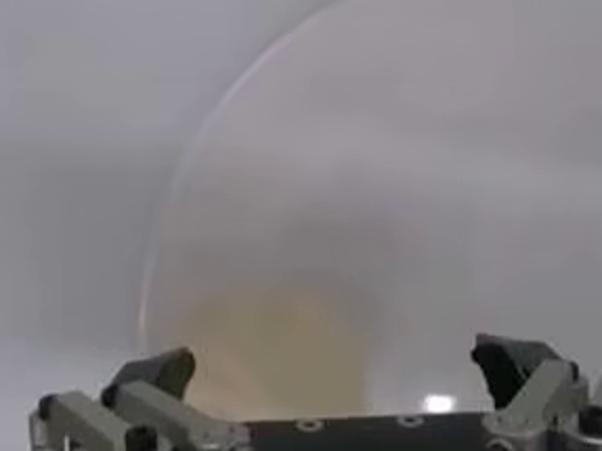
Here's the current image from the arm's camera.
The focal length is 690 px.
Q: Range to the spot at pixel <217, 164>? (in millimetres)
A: around 302 millimeters
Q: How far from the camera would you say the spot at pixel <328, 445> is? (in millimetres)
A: around 156 millimeters
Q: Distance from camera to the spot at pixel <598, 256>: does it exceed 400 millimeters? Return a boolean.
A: false
